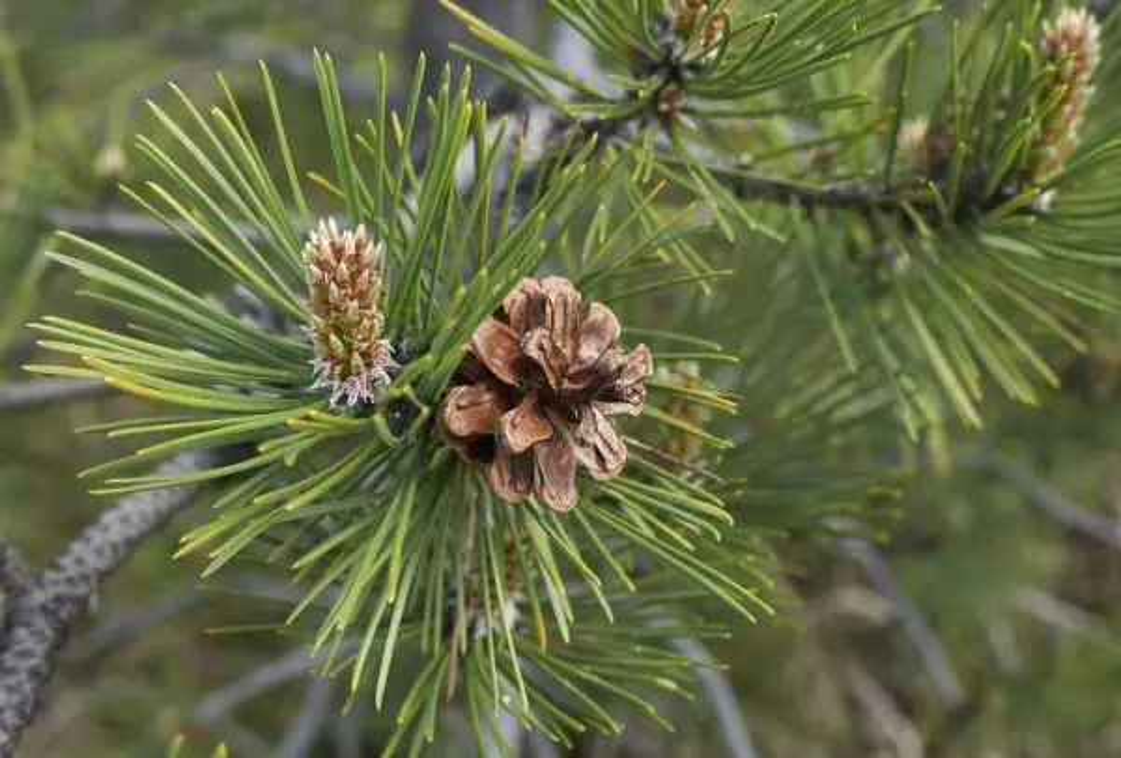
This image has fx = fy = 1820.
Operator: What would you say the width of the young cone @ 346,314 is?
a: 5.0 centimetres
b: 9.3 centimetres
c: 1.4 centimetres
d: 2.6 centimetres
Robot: c
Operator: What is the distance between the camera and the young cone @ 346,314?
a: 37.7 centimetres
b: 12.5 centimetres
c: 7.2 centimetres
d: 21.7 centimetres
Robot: a
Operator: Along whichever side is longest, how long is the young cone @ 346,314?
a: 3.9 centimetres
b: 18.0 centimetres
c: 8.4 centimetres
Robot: a
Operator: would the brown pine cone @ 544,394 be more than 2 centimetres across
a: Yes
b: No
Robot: a
